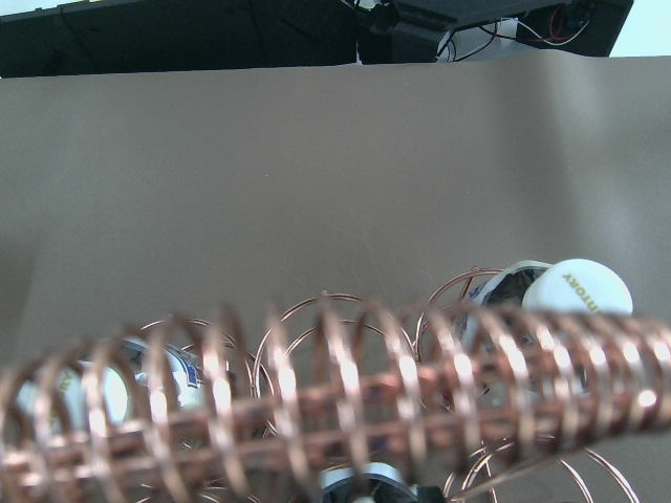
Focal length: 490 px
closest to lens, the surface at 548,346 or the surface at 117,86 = surface at 548,346
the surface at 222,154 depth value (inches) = 18
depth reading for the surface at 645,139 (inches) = 17
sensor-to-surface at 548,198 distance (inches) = 16
